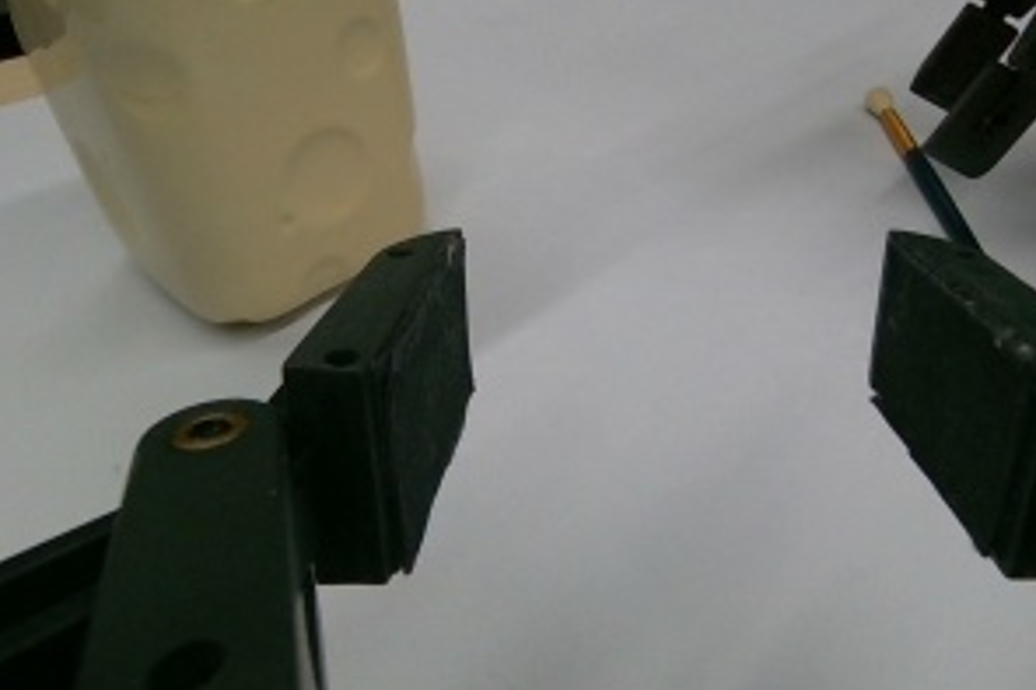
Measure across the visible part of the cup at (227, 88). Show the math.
True size ~ 9.5 cm
Endpoints: (55, 114), (405, 63)
Size in the image = sqrt((405 - 55)**2 + (114 - 63)**2) = 354 px
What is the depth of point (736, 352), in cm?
23.4
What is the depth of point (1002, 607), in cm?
17.5
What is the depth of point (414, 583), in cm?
17.2
